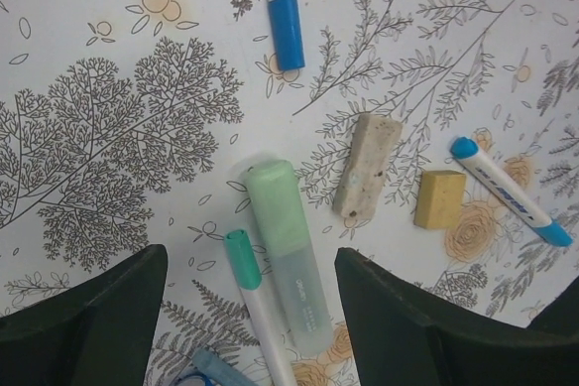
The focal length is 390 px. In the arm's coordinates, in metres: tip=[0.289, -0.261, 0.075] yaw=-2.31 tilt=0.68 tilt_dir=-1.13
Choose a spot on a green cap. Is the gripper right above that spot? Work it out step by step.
Green cap: pixel (272, 184)
Going straight down, the gripper lands at: (221, 218)
Gap right in the image ≈ 0.020 m
Gap up in the image ≈ 0.021 m
Image right, in the arm's axes = (cos(yaw), sin(yaw)) = (cos(-2.31), sin(-2.31)) = (-0.674, -0.739)
Image up, in the arm's axes = (-sin(yaw), cos(yaw)) = (0.739, -0.674)
Move = gap right × image right + gap up × image up = 0.020 × (-0.674, -0.739) + 0.021 × (0.739, -0.674) = (0.002, -0.029) m
Target = tip + move = (0.289, -0.261) + (0.002, -0.029) = (0.291, -0.290) m
Distance to move = √(0.002² + (-0.029)²) = 0.029 m
Lined up (within 0.02 m)? 0.029 ≥ 0.02, so no
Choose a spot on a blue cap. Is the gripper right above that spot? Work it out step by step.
Blue cap: pixel (283, 8)
Going straight down, the gripper lands at: (221, 218)
Gap right in the image ≈ 0.026 m
Gap up in the image ≈ 0.096 m
Image right, in the arm's axes = (cos(yaw), sin(yaw)) = (cos(-2.31), sin(-2.31)) = (-0.674, -0.739)
Image up, in the arm's axes = (-sin(yaw), cos(yaw)) = (0.739, -0.674)
Move = gap right × image right + gap up × image up = 0.026 × (-0.674, -0.739) + 0.096 × (0.739, -0.674) = (0.053, -0.084) m
Target = tip + move = (0.289, -0.261) + (0.053, -0.084) = (0.342, -0.345) m
Distance to move = √(0.053² + (-0.084)²) = 0.099 m
Lined up (within 0.02 m)? 0.099 ≥ 0.02, so no
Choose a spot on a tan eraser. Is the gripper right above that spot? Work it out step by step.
Tan eraser: pixel (377, 134)
Going straight down, the gripper lands at: (221, 218)
Gap right in the image ≈ 0.077 m
Gap up in the image ≈ 0.043 m
Image right, in the arm's axes = (cos(yaw), sin(yaw)) = (cos(-2.31), sin(-2.31)) = (-0.674, -0.739)
Image up, in the arm's axes = (-sin(yaw), cos(yaw)) = (0.739, -0.674)
Move = gap right × image right + gap up × image up = 0.077 × (-0.674, -0.739) + 0.043 × (0.739, -0.674) = (-0.020, -0.086) m
Target = tip + move = (0.289, -0.261) + (-0.020, -0.086) = (0.269, -0.347) m
Distance to move = √((-0.020)² + (-0.086)²) = 0.088 m
Lined up (within 0.02 m)? 0.088 ≥ 0.02, so no
